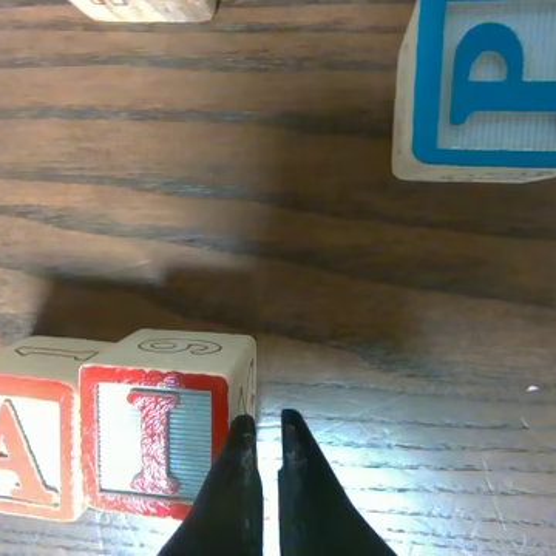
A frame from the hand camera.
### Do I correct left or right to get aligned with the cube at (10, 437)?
left

